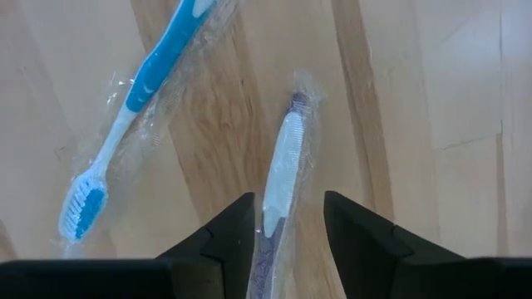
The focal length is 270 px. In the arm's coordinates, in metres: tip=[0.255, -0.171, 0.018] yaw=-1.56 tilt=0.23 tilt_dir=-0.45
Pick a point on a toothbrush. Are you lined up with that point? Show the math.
Toothbrush: pixel (281, 183)
Spot straight below the gripper: (283, 185)
Error right in the picture ≈ -0.001 m
Error up in the picture ≈ 0.001 m
Picture right, in the arm's axes = (cos(yaw), sin(yaw)) = (cos(-1.56), sin(-1.56)) = (0.011, -1.000)
Picture up, in the arm's axes = (-sin(yaw), cos(yaw)) = (1.000, 0.011)
Move = error right × picture right + error up × picture up = -0.001 × (0.011, -1.000) + 0.001 × (1.000, 0.011) = (0.001, 0.001) m
Target = tip + move = (0.255, -0.171) + (0.001, 0.001) = (0.256, -0.170) m
Length of the move = √(0.001² + 0.001²) = 0.001 m
Lined up (within 0.02 m)? 0.001 < 0.02, so yes
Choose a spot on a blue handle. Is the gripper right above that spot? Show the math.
Blue handle: pixel (158, 65)
Spot straight below the gripper: (283, 185)
Error right in the picture ≈ -0.055 m
Error up in the picture ≈ 0.056 m
Picture right, in the arm's axes = (cos(yaw), sin(yaw)) = (cos(-1.56), sin(-1.56)) = (0.011, -1.000)
Picture up, in the arm's axes = (-sin(yaw), cos(yaw)) = (1.000, 0.011)
Move = error right × picture right + error up × picture up = -0.055 × (0.011, -1.000) + 0.056 × (1.000, 0.011) = (0.055, 0.056) m
Target = tip + move = (0.255, -0.171) + (0.055, 0.056) = (0.310, -0.115) m
Length of the move = √(0.055² + 0.056²) = 0.078 m
Lined up (within 0.02 m)? 0.078 ≥ 0.02, so no
